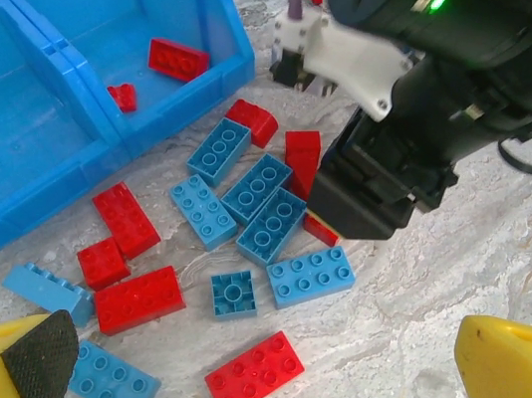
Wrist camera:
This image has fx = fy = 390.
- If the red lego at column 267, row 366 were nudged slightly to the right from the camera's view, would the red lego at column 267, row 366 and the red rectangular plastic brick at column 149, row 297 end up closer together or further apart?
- further apart
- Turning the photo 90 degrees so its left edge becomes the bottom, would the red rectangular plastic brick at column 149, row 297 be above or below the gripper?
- below
